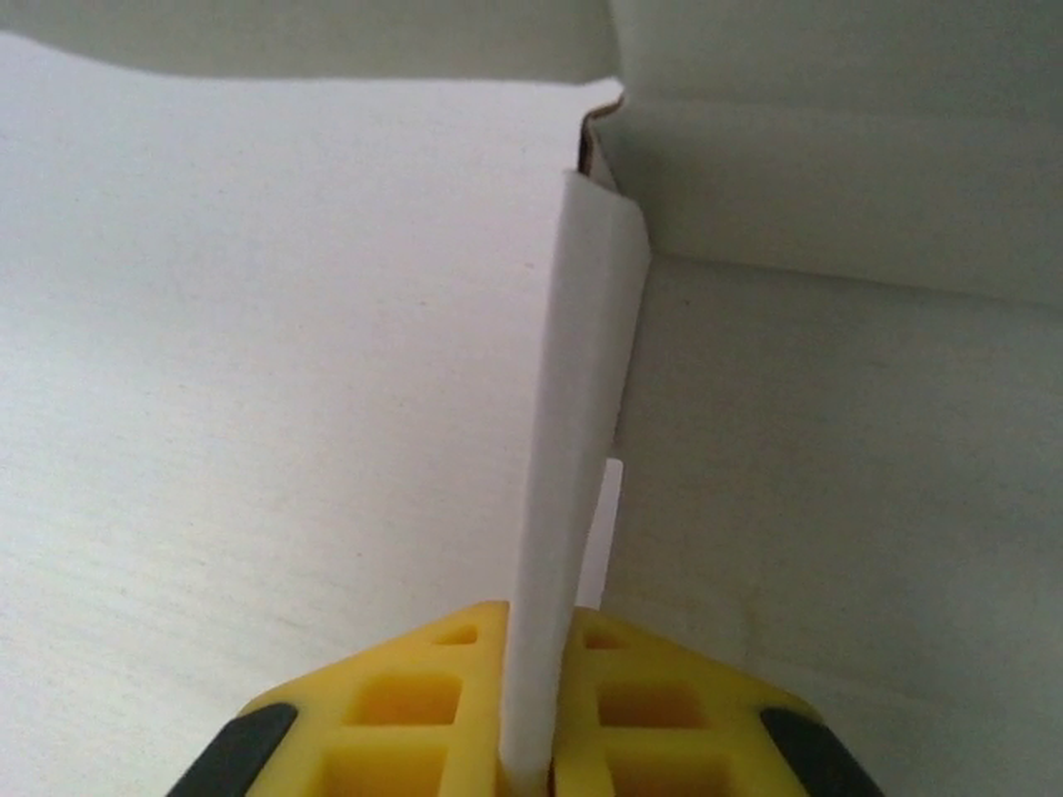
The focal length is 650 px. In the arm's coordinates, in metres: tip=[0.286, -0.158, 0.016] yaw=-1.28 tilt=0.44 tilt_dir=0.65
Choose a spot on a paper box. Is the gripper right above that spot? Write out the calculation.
Paper box: at (577, 432)
Going straight down, the gripper lands at: (539, 639)
Gap right in the picture ≈ 0.009 m
Gap up in the picture ≈ 0.033 m
Picture right, in the arm's axes = (cos(yaw), sin(yaw)) = (cos(-1.28), sin(-1.28)) = (0.287, -0.958)
Picture up, in the arm's axes = (-sin(yaw), cos(yaw)) = (0.958, 0.287)
Move = gap right × picture right + gap up × picture up = 0.009 × (0.287, -0.958) + 0.033 × (0.958, 0.287) = (0.034, 0.001) m
Target = tip + move = (0.286, -0.158) + (0.034, 0.001) = (0.320, -0.157) m
Distance to move = √(0.034² + 0.001²) = 0.034 m
Lined up (within 0.02 m)? 0.034 ≥ 0.02, so no
